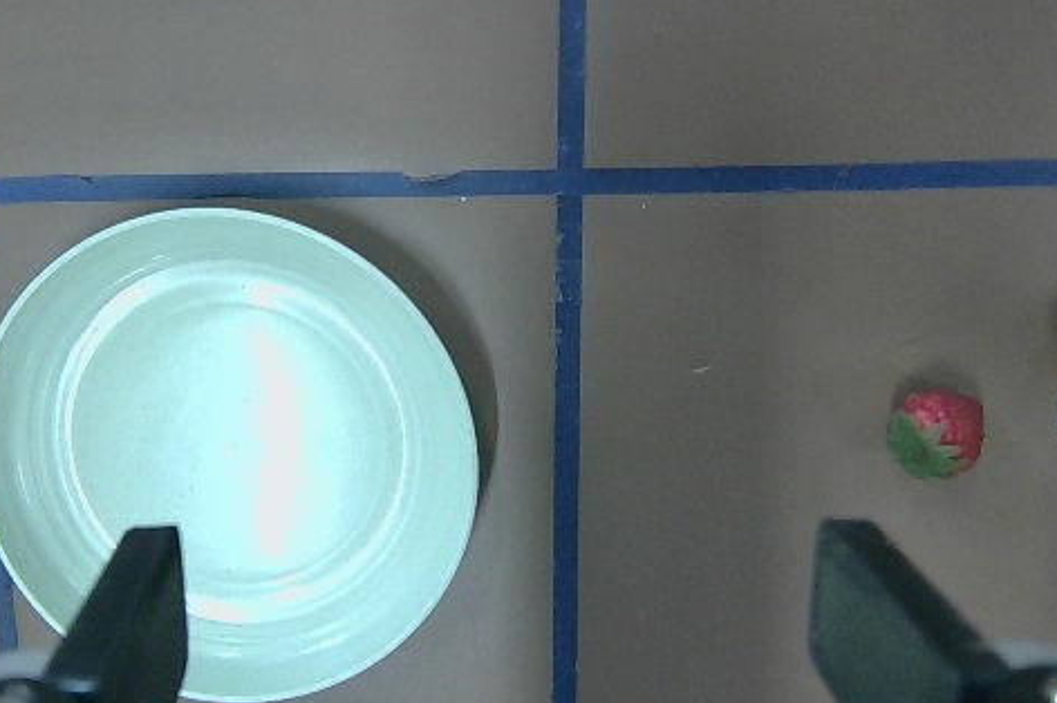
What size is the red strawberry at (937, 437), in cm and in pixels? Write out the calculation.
Real size ≈ 3.2 cm
Opposite edges: (937, 390), (937, 477)
Apparent size = 477 − 390 = 87 px
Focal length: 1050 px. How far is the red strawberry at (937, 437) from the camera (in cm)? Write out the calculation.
Depth = focal length × real size / apparent size = 1050 × 3.2 / 87 = 38.6 cm
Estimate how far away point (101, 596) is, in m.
0.123
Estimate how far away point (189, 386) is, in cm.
41.8
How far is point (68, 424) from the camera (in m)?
0.423
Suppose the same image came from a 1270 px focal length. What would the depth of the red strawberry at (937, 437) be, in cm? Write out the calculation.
Depth = focal length × real size / apparent size = 1270 × 3.2 / 87 = 46.7 cm
